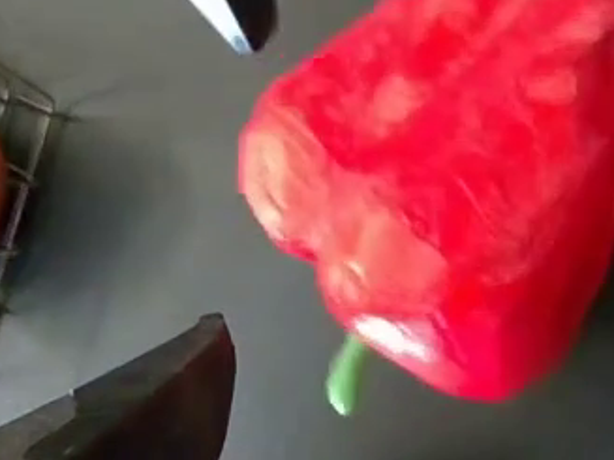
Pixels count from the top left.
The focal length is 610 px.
Question: After a 180-degree roll of the camera about its lens axis, is the green stem at x=346, y=374 pictured to the right or left of the red bell pepper at x=445, y=145?
A) left B) right
Answer: B

Question: Suppose the red bell pepper at x=445, y=145 were placed in the green stem at x=346, y=374's spot. Would it appear smaller in the camera image than it does now?
A) no B) yes
Answer: B

Question: If you stuck a marker halfway between the green stem at x=346, y=374 and the red bell pepper at x=445, y=145, which side of the marker would the red bell pepper at x=445, y=145 be on, left or right?
A) left B) right
Answer: B

Question: If a photographer sorted just the green stem at x=346, y=374 and the red bell pepper at x=445, y=145 into near and far layers, would the green stem at x=346, y=374 go in the background or the foreground?
A) the foreground B) the background
Answer: B

